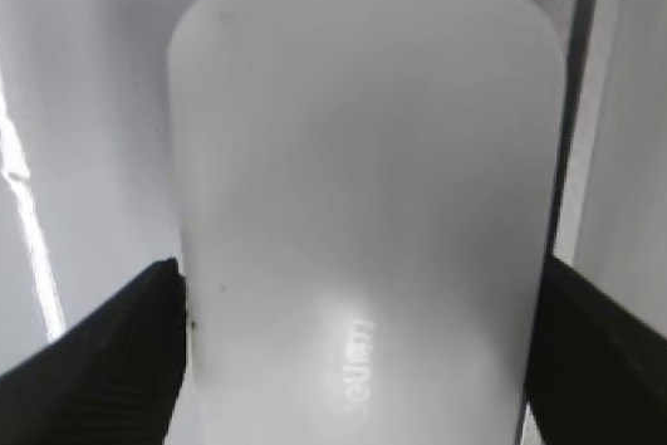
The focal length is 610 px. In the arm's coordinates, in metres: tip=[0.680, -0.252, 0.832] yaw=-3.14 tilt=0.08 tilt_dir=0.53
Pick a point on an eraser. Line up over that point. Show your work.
Eraser: at (361, 282)
Where the gripper would land: (349, 298)
Offset right in the image: about 0.003 m
Offset up in the image: about 0.013 m
Image right, in the arm's axes = (cos(yaw), sin(yaw)) = (cos(-3.14), sin(-3.14)) = (-1.000, -0.002)
Image up, in the arm's axes = (-sin(yaw), cos(yaw)) = (0.002, -1.000)
Move = offset right * image right + offset up * image up = 0.003 * (-1.000, -0.002) + 0.013 * (0.002, -1.000) = (-0.003, -0.013) m
Target = tip + move = (0.680, -0.252) + (-0.003, -0.013) = (0.677, -0.265) m
Length of the move = sqrt((-0.003)^2 + (-0.013)^2) = 0.013 m
Already lined up (within 0.02 m)? 0.013 < 0.02, so yes
